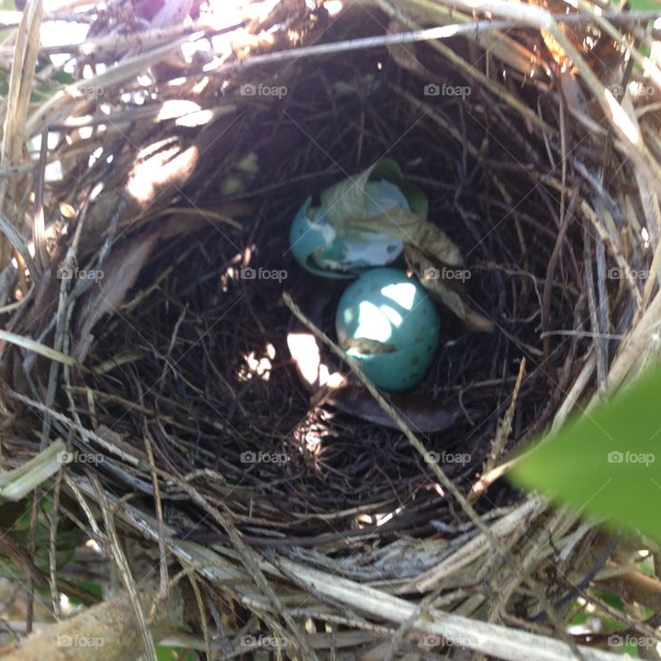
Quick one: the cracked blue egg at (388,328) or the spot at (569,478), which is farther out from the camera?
the cracked blue egg at (388,328)
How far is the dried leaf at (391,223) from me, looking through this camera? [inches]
8 in
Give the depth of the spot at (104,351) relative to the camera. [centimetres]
19 cm
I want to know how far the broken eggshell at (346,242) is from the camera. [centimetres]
21 cm
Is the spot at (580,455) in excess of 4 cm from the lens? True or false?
true
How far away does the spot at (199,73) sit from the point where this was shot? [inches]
7 in
